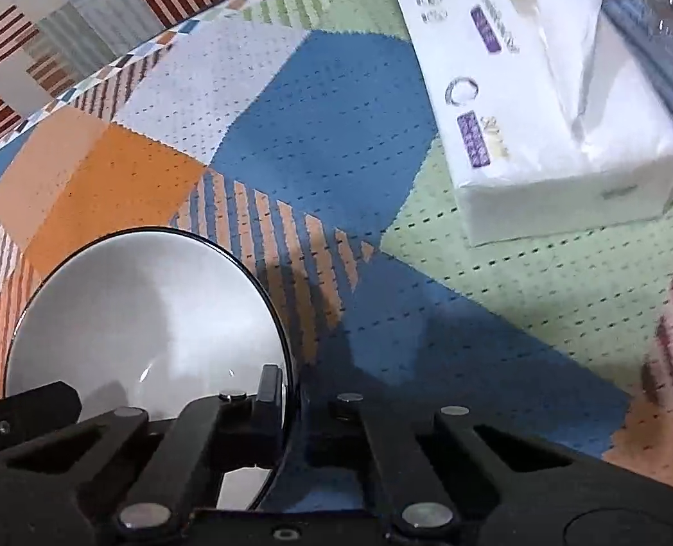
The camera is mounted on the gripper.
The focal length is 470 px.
Guess how far the point at (x=305, y=337) is from the lens. Answer in a sentence. -> The point at (x=305, y=337) sits about 19.6cm away.
What's the distance to the point at (x=654, y=167) from the camera position? Tell me briefly. -> About 14.4cm.
Please tell me the depth of the point at (x=365, y=363) as seen from the camera. Tell me briefly. -> About 18.5cm from the camera.
